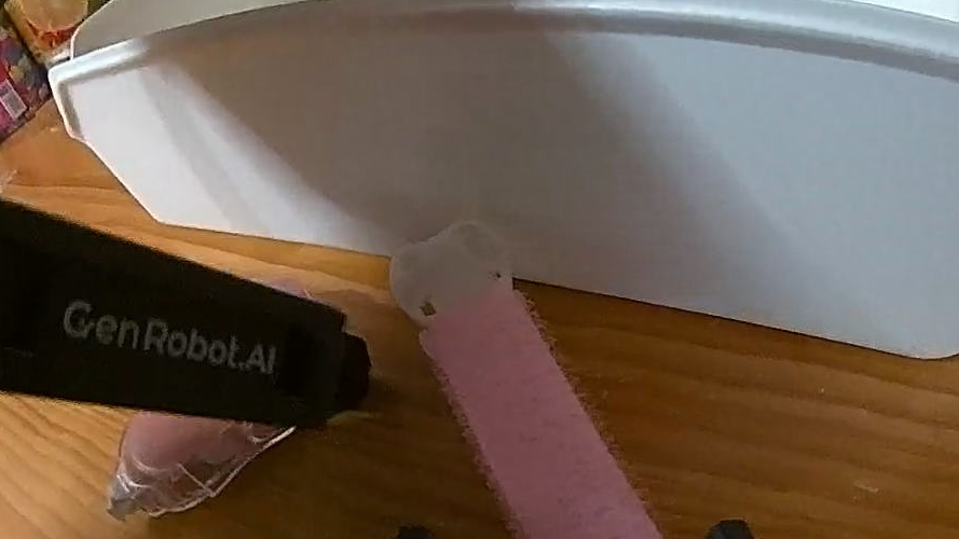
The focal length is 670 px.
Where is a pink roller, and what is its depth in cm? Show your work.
Location: (556, 471)
Edge pixels: (488, 484), (597, 428)
Size in pixels = √((597 - 488)² + (484 - 428)²) = 123 px
Actual size ≈ 2.3 cm
Depth = focal length · actual size / size in pixels = 670 · 2.3 / 123 = 12.5 cm
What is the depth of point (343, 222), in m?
0.177
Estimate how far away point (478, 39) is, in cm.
10.5
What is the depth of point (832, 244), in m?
0.120
